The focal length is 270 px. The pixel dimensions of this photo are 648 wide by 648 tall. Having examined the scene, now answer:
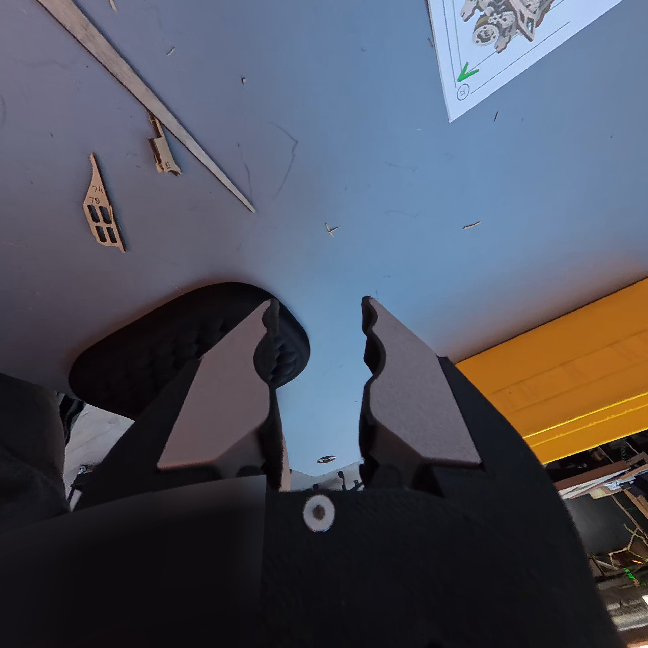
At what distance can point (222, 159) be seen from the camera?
0.451ft

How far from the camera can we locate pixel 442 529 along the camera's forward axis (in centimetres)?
4.8

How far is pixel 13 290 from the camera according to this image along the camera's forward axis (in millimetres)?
161

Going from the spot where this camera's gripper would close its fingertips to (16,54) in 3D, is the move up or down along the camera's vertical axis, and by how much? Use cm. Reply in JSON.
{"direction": "up", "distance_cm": 8.7}

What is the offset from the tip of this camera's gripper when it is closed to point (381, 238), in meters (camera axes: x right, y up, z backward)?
(0.042, 0.047, -0.037)

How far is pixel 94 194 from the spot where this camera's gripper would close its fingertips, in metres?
0.124

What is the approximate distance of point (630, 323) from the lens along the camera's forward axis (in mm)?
272

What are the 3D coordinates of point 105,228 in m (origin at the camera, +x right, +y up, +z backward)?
(-0.117, 0.051, -0.145)

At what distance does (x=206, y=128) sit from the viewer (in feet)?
0.419

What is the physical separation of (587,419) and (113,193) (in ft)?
1.907

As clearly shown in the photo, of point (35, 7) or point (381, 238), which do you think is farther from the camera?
point (381, 238)

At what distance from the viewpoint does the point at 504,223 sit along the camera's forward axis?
20.3cm

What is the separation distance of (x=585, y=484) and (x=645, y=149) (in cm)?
155.9

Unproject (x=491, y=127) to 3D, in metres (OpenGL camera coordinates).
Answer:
(0.094, 0.111, -0.153)

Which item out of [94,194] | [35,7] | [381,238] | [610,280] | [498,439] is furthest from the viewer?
[610,280]

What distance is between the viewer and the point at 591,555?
4.896m

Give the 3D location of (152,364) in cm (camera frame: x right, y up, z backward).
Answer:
(-12.9, -3.0, -20.3)

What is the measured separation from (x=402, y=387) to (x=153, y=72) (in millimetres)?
156

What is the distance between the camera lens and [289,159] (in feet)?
0.472

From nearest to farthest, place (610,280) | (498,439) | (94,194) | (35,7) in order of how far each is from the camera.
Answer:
(498,439) → (35,7) → (94,194) → (610,280)

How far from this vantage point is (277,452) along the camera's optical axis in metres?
0.080

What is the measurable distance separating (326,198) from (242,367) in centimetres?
11.9

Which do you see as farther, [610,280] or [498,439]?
[610,280]

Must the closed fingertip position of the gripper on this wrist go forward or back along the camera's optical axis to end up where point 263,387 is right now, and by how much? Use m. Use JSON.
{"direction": "back", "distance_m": 0.071}

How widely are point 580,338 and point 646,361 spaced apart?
49mm

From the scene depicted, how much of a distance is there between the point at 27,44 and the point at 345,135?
0.127 meters

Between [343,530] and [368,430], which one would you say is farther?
[368,430]
